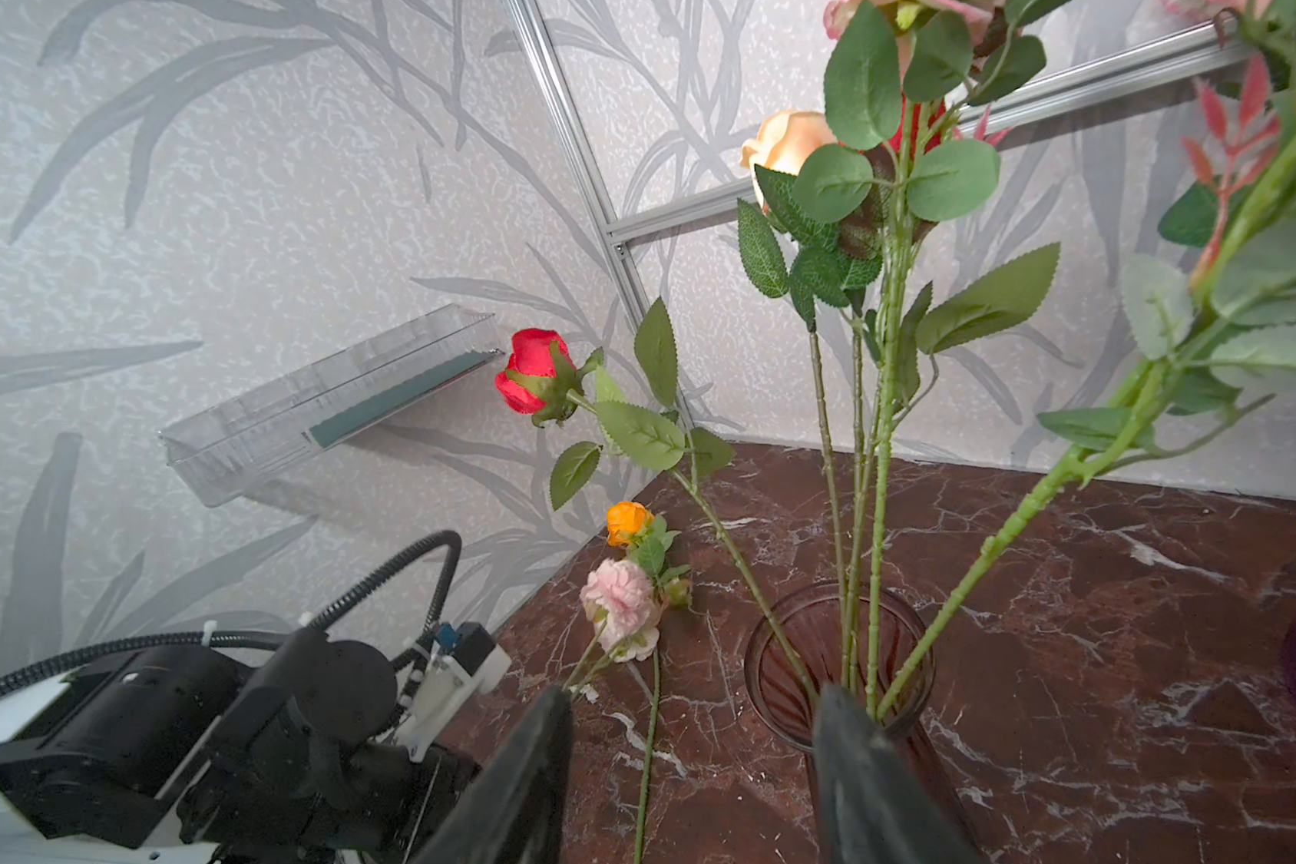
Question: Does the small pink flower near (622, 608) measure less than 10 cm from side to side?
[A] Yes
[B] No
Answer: [A]

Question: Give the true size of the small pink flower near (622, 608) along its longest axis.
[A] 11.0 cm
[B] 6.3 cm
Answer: [A]

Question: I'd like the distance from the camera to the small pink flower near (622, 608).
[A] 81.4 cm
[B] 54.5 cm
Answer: [B]

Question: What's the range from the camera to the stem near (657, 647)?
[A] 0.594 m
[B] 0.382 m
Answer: [A]

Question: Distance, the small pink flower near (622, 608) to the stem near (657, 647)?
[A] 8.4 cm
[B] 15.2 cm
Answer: [A]

